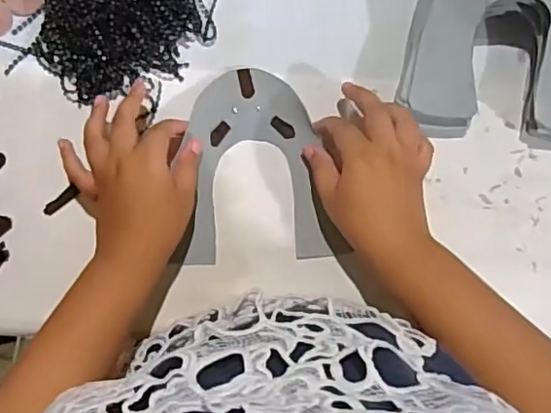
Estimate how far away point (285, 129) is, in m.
0.467
